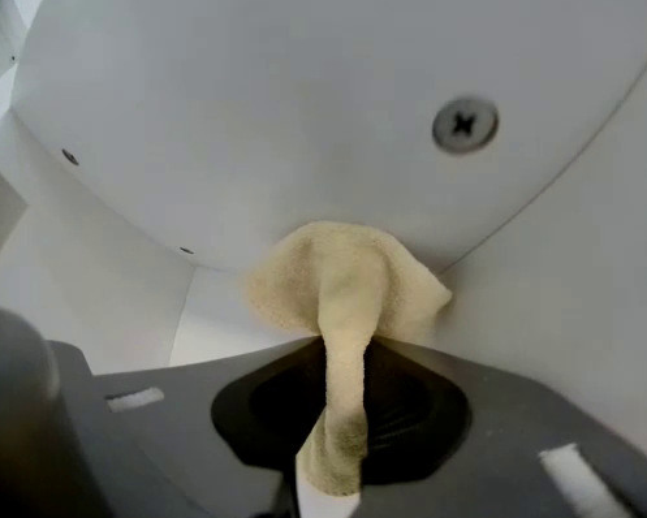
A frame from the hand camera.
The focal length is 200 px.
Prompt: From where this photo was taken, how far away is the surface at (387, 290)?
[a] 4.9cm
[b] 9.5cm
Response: b

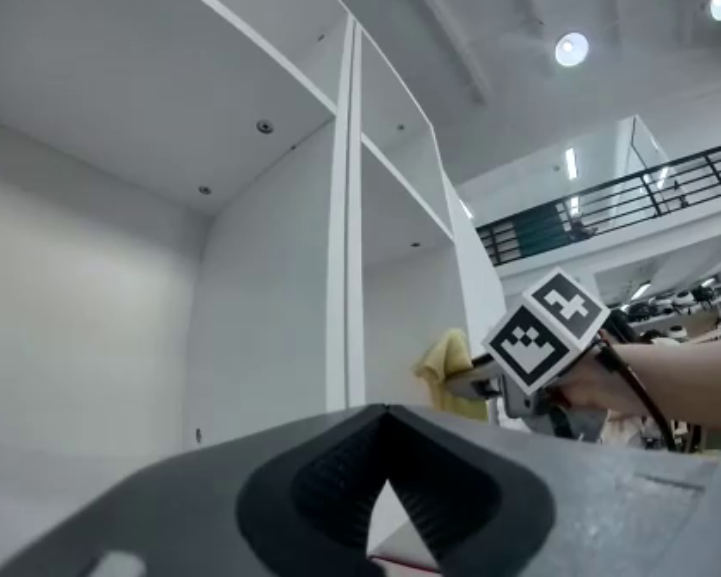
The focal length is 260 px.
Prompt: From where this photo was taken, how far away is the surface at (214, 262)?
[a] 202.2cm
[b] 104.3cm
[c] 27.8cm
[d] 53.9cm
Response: c

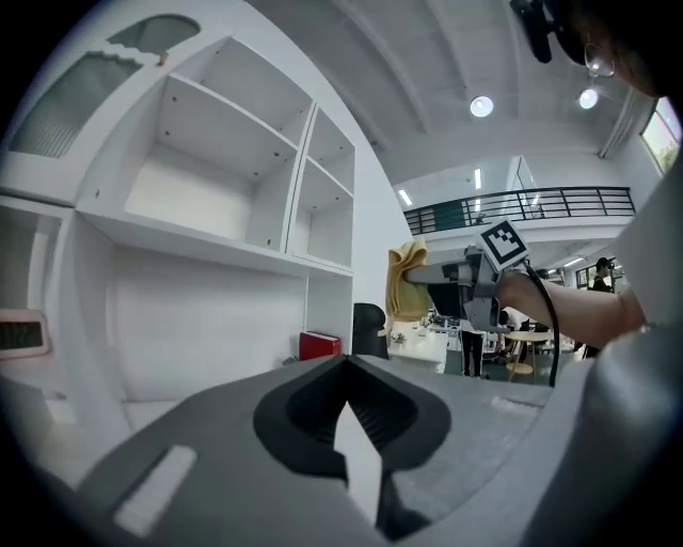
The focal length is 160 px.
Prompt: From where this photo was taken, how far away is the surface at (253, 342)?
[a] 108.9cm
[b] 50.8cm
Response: b

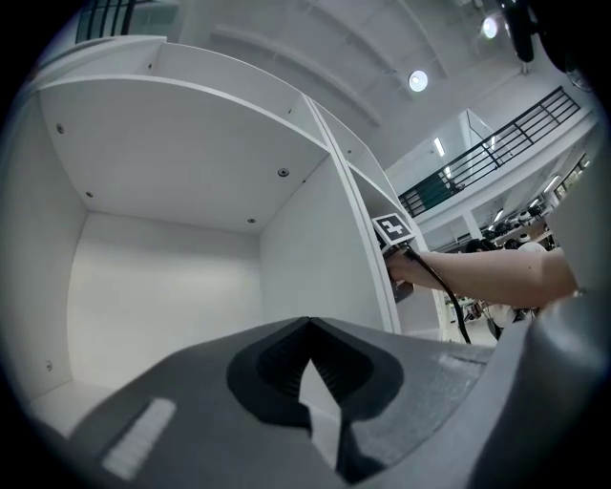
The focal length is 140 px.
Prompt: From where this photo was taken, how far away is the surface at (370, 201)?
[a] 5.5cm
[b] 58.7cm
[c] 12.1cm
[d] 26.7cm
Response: d

